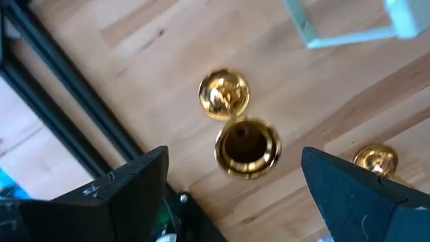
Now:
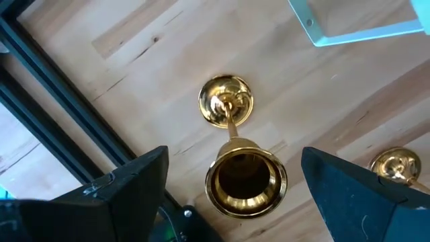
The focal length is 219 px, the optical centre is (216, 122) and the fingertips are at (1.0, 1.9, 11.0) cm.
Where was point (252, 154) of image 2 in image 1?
[252, 128]
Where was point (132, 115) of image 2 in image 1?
[135, 104]
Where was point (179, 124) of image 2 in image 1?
[179, 114]
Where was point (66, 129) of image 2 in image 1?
[70, 114]
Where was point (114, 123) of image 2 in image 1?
[118, 110]
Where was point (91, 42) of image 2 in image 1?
[99, 30]
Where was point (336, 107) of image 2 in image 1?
[325, 104]
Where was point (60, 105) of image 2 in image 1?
[66, 89]
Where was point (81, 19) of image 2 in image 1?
[91, 9]
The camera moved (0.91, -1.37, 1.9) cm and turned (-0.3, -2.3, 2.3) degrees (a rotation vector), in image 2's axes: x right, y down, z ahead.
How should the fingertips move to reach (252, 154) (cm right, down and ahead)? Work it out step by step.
Same point in image 1: (252, 128)
Lens distortion: small
With the camera's turn undone = (252, 128) rotated by (0.3, 2.3, -2.3) degrees = (261, 125)
Parallax in y = 125 - 154 = -29 px
Pixels from centre = 125 - 122 = 3 px
Depth = (focal length · move down - pixels from centre · move ahead) / parallax = (219 · (-1.37) - 3 · 1.9) / (-29) = (-300.03 - 5.7) / (-29) = -305.73 / (-29) = 10.5 cm
Right of the camera = (x - centre x) · depth / focal length = (252 - 216) · 10.5 / 219 = 1.7 cm
Down from the camera = (y - centre y) · depth / focal length = (154 - 122) · 10.5 / 219 = 1.5 cm
Offset = (right, down, depth) - fingertips = (1.7, 1.5, 10.5) - (1.0, 1.9, 11.0) = (0.7, -0.4, -0.5) cm
Between the fingers? yes
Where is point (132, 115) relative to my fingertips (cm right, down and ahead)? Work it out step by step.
Same point in image 1: (135, 104)
Lens distortion: small, but the point shifts too little to triangulate reliably
Depth by eye ≈ 28.3 cm
Right of the camera = (x - centre x) · depth / focal length = (132 - 216) · 28.3 / 219 = -10.9 cm
Down from the camera = (y - centre y) · depth / focal length = (115 - 122) · 28.3 / 219 = -0.9 cm
Offset = (right, down, depth) - fingertips = (-10.9, -0.9, 28.3) - (1.0, 1.9, 11.0) = (-11.9, -2.8, 17.3) cm
Between the fingers? no
